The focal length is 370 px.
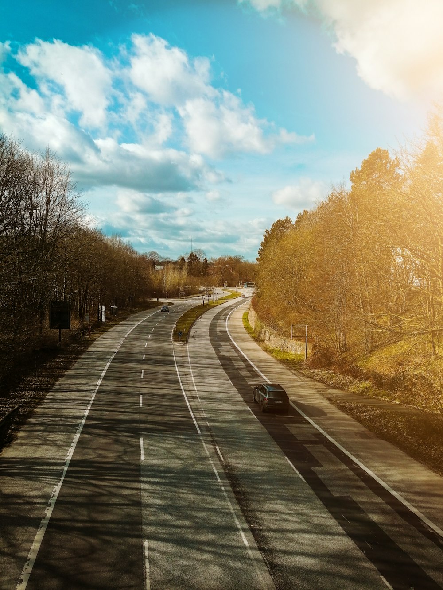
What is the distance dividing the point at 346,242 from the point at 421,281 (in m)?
10.6

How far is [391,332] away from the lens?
55.8ft

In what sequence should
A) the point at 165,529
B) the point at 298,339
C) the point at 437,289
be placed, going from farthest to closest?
the point at 298,339 > the point at 437,289 > the point at 165,529

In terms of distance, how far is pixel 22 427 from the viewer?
59.2 feet

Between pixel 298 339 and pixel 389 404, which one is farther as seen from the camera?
pixel 298 339

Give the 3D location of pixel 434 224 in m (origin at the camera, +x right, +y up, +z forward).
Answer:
(8.51, 2.82, 14.80)

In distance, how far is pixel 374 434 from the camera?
18.1 meters

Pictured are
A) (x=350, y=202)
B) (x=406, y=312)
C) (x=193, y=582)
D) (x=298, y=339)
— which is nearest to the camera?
(x=193, y=582)

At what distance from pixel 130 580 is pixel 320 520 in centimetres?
551

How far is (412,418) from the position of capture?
18.6 metres

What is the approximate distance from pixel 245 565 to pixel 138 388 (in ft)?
57.6

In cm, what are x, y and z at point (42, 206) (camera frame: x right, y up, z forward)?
(-1752, 873, 3628)

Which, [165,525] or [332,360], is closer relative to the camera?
[165,525]

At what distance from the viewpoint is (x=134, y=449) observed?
51.0ft

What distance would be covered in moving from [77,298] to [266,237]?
38667 mm

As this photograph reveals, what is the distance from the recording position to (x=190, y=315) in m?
77.4

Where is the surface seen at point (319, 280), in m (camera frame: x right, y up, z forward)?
(9.52, 1.42, 35.91)

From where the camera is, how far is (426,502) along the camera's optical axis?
1202 cm

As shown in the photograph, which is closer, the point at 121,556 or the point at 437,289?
the point at 121,556

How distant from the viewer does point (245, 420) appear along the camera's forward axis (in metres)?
19.8

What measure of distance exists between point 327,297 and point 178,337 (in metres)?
24.0

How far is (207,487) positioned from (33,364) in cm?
2452

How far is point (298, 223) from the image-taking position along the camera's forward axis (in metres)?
66.3
